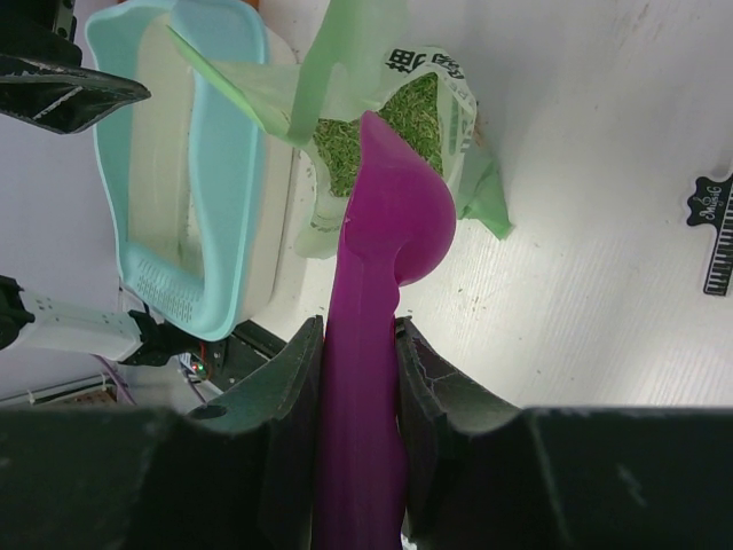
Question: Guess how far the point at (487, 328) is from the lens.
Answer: about 490 mm

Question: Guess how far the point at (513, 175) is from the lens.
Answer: about 455 mm

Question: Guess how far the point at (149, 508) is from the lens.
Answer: about 32 mm

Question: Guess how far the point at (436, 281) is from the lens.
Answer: about 521 mm

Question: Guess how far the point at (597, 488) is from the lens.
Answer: about 31 mm

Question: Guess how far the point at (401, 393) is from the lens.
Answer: about 114 mm

